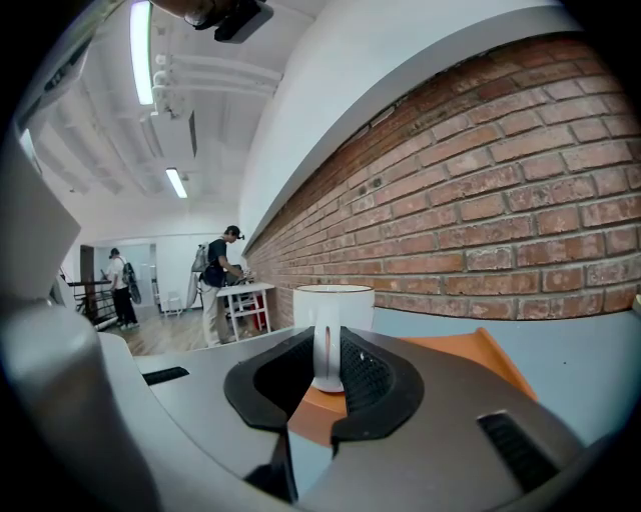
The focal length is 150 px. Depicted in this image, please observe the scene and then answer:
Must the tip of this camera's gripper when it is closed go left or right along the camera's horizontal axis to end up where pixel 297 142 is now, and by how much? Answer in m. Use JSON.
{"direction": "left", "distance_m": 0.130}

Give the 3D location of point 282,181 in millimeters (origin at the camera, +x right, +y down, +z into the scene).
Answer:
(-253, -441, 835)

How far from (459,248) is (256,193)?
1.78 metres

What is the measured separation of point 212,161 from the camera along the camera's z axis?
89.74 inches

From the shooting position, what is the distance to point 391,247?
453 mm

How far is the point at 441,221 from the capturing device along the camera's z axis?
322 mm

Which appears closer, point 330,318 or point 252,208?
point 330,318

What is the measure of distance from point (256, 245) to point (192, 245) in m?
2.67

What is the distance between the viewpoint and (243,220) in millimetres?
2683

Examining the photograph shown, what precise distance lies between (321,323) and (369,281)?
1.532 feet

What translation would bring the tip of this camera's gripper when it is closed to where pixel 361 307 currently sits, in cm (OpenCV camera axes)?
(3.5, -1.1, 0.7)

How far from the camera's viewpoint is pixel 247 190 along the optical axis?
2169mm

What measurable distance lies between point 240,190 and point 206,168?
971 millimetres

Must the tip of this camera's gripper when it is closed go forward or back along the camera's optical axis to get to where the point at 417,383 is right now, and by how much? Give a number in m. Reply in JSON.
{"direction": "back", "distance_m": 0.063}

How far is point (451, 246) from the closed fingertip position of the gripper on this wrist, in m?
0.38

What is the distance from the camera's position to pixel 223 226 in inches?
151.30

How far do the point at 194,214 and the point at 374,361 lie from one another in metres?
5.13

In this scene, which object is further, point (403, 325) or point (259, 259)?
point (259, 259)

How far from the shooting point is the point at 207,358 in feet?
0.82

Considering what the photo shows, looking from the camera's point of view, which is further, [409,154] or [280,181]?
[280,181]

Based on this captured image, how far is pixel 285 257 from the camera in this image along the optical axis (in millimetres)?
1243

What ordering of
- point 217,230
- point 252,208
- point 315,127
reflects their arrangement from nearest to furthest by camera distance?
point 315,127 < point 252,208 < point 217,230

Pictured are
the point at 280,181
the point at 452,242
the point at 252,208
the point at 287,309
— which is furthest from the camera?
the point at 252,208

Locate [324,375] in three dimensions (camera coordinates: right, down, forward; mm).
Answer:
(-1, 89, 94)

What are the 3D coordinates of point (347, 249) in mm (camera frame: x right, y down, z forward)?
(92, -22, 624)

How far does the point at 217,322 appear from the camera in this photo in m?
1.52

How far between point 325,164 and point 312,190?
163 millimetres
